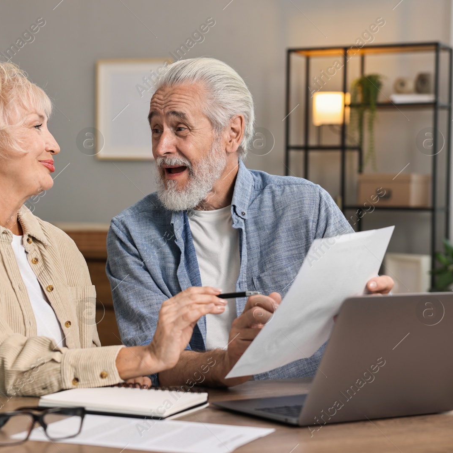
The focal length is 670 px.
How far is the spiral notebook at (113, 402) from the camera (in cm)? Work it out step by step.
Endpoints: (45, 395), (203, 407)
True size ≈ 24.9 cm
Apparent size = √((203 − 45)² + (407 − 395)²) = 158 px
Depth = focal length × true size / apparent size = 670 × 24.9 / 158 = 105.6 cm
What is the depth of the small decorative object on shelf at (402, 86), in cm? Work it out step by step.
Endpoints: (392, 85), (412, 85)
True size ≈ 12.2 cm
Apparent size = 412 − 392 = 20 px
Depth = focal length × true size / apparent size = 670 × 12.2 / 20 = 408.7 cm
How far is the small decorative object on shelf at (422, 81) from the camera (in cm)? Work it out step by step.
Endpoints: (423, 72), (423, 93)
True size ≈ 13.4 cm
Apparent size = 93 − 72 = 21 px
Depth = focal length × true size / apparent size = 670 × 13.4 / 21 = 427.5 cm
